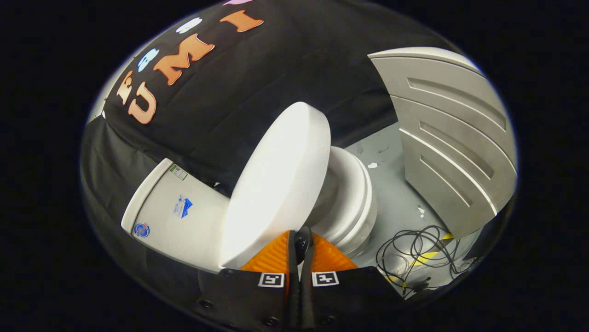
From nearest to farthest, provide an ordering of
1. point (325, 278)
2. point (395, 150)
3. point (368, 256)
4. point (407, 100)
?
point (325, 278) → point (407, 100) → point (368, 256) → point (395, 150)

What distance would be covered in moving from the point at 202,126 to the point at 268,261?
1.084m

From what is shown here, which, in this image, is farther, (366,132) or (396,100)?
(366,132)

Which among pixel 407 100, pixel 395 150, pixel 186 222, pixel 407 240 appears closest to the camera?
pixel 407 100

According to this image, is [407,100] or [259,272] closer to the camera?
[259,272]

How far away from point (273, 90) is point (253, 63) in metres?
0.249

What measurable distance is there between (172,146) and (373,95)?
1609 mm

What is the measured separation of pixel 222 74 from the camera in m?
0.632

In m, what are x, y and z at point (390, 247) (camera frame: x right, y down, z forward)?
(0.351, 0.329, 0.424)

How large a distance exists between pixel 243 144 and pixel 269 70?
1.970 feet

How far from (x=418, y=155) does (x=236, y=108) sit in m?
0.975

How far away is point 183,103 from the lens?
0.679 metres

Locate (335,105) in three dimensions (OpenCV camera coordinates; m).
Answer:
(0.248, -0.509, 0.897)

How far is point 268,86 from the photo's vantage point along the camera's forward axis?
75.3 cm

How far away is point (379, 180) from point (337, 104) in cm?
62.0

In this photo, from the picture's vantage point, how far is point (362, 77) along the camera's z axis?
75.8 cm

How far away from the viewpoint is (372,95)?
0.853 m

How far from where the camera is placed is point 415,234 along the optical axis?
1.289ft

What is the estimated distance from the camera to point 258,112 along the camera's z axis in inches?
33.99

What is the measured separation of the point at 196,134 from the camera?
87.6 cm

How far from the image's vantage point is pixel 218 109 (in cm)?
79.1

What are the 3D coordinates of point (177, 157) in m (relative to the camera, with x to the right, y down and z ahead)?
(-1.019, -0.144, 0.967)
